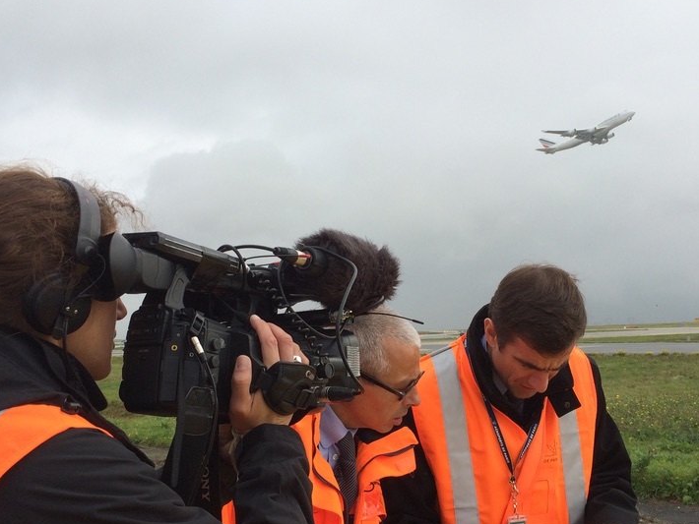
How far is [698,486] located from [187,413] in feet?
24.0

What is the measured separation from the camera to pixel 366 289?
2.43m

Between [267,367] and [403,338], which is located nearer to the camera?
[267,367]

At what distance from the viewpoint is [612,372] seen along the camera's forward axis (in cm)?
2402

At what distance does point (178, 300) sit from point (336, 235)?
0.88m

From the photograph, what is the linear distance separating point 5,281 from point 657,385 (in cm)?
1969

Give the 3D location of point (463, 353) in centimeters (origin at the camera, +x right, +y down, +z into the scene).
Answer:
(48, 38, 320)

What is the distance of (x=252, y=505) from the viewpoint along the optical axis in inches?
57.5

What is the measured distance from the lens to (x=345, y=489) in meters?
2.55

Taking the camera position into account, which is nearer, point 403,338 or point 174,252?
point 174,252

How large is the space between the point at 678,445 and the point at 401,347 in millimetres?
8434

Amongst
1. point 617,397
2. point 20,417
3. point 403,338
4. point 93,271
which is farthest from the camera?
point 617,397

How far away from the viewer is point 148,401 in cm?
150

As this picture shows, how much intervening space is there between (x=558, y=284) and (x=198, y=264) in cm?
188

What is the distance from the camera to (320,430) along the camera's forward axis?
2.63 metres

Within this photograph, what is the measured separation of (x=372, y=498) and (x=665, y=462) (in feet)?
22.7

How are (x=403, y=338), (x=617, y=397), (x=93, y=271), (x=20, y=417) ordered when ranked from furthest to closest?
(x=617, y=397), (x=403, y=338), (x=93, y=271), (x=20, y=417)

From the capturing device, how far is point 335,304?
217cm

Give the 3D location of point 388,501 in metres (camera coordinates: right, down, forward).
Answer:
(0.15, 0.92, 2.92)

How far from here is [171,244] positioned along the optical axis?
5.17 ft

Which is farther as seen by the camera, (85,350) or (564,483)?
(564,483)

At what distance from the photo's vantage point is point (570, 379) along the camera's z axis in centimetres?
305

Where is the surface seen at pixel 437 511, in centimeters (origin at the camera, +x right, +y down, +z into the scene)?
(34, 97, 294)
